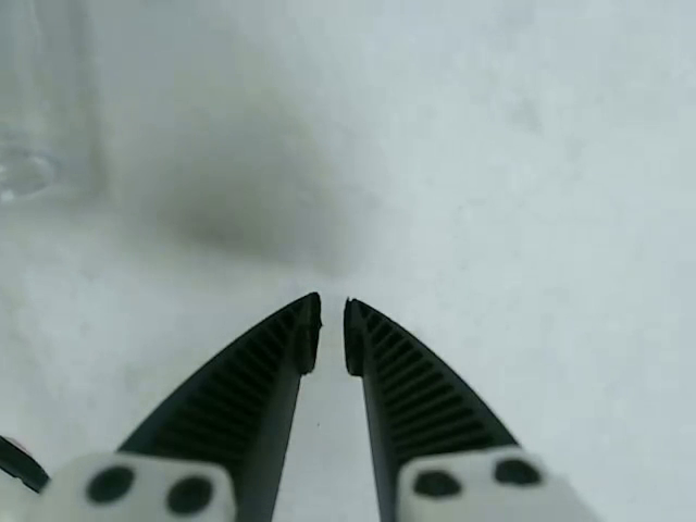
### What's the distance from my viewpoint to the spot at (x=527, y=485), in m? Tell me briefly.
Seen from the camera, the spot at (x=527, y=485) lies at a depth of 0.074 metres.

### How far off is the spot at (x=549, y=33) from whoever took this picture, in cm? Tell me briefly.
The distance between the lens and the spot at (x=549, y=33) is 11.0 centimetres.

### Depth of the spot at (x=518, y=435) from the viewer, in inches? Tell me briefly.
From the lens, the spot at (x=518, y=435) is about 6.4 inches away.

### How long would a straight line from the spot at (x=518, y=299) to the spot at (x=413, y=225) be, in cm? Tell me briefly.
The real-world distance between the spot at (x=518, y=299) and the spot at (x=413, y=225) is approximately 3.8 centimetres.

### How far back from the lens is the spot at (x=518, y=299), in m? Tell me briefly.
The spot at (x=518, y=299) lies at roughly 0.141 metres from the camera.

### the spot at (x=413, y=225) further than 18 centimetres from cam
No.

